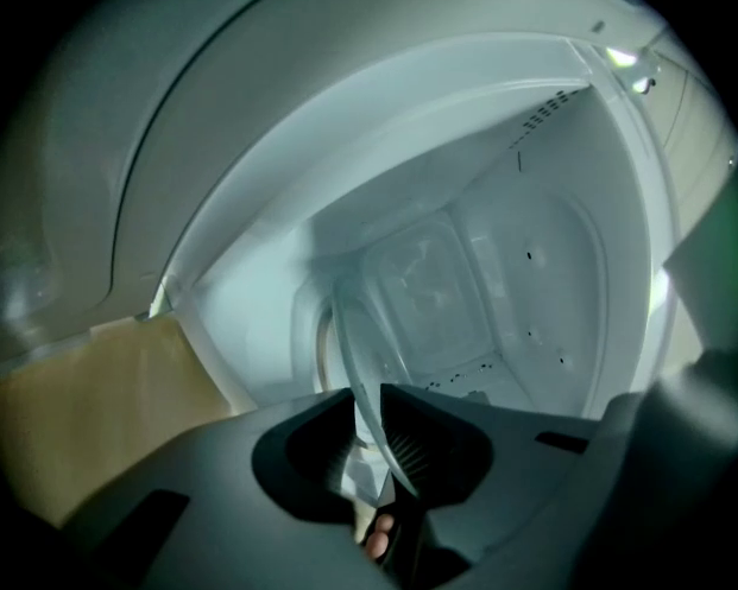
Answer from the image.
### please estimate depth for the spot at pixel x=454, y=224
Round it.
25 centimeters

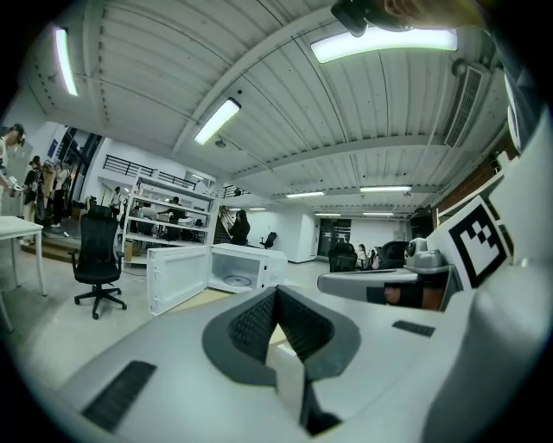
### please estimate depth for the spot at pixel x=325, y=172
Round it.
319 centimeters

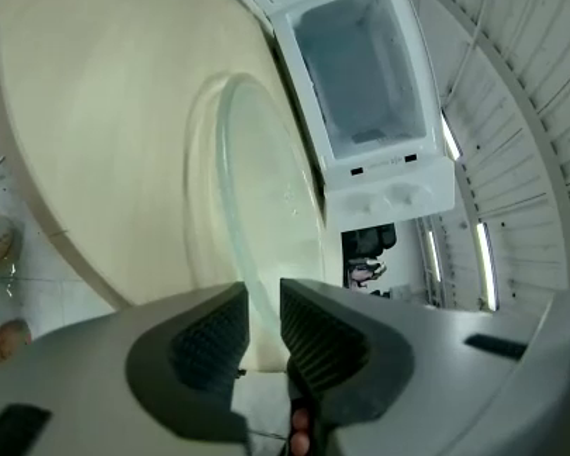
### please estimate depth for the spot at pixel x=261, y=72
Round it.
23 centimeters

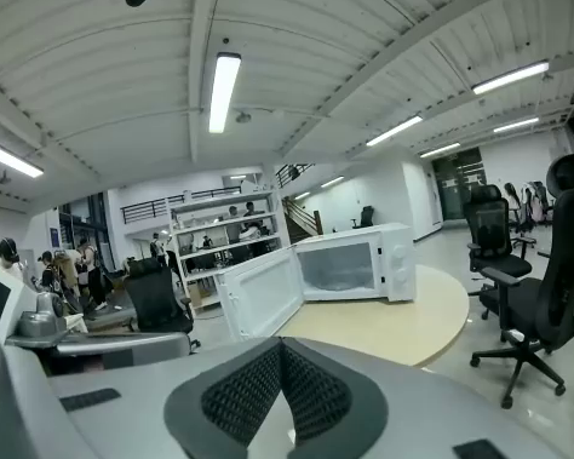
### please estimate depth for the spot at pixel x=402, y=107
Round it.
283 centimeters

